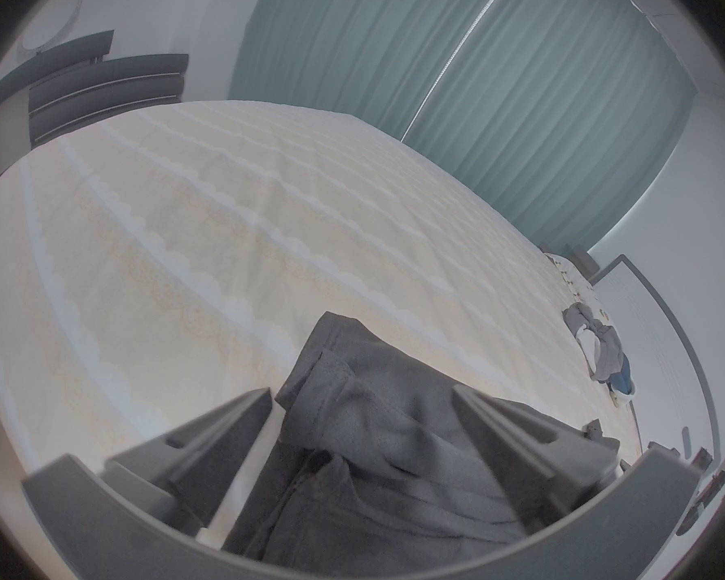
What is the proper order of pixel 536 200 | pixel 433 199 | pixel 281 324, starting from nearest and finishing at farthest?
1. pixel 281 324
2. pixel 433 199
3. pixel 536 200

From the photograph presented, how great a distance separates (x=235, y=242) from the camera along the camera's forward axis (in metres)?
0.142

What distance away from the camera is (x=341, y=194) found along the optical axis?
0.856 feet

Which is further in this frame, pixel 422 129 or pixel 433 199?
pixel 422 129

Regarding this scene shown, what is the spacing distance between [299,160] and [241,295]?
0.250 metres

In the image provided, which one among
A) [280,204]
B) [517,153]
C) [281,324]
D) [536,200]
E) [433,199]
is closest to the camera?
[281,324]

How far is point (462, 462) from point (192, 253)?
22.5 cm

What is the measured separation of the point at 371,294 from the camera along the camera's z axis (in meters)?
0.174

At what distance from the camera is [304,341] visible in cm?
12.4

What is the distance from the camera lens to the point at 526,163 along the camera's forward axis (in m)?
1.089

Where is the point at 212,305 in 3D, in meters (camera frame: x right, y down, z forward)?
(-0.089, 0.009, 0.109)

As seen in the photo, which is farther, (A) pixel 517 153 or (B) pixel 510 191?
(B) pixel 510 191

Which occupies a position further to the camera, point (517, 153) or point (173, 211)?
point (517, 153)

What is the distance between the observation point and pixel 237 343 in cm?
10.4

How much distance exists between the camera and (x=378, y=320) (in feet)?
0.528

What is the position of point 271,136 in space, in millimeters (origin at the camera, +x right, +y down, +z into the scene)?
(-159, -270, 302)

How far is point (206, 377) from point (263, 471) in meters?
0.053

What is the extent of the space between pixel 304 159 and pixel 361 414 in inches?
13.14

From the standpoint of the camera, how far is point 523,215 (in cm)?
130.4

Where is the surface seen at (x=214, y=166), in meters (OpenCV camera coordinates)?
(-0.166, -0.138, 0.185)

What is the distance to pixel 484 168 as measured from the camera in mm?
1212

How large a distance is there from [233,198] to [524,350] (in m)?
0.387

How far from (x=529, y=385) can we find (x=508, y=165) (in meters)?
1.570
